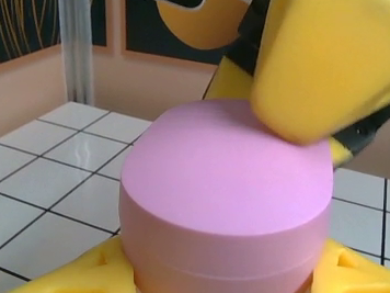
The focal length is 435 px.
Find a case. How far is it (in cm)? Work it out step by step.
Location: (229, 205)
Endpoints: (119, 200), (327, 227)
Apparent span = √((327 - 119)² + (227 - 200)²) = 210 px
True span ≈ 3.6 cm
Distance = focal length × true span / apparent span = 435 × 3.6 / 210 = 7.5 cm
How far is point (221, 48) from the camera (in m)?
0.774
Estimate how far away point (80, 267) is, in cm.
7.6
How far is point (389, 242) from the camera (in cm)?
53.2
